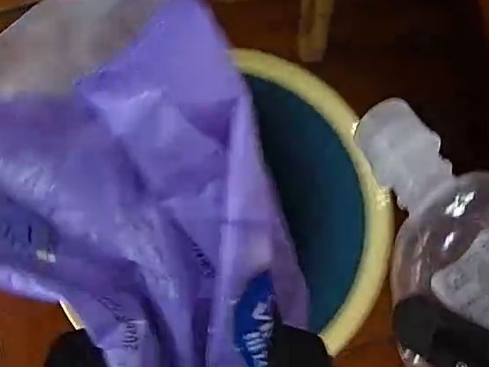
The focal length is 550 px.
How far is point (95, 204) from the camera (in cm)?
9.9
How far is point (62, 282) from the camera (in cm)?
9.6
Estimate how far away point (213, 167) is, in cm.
10.4
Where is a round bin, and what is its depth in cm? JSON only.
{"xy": [337, 209], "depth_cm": 41.8}
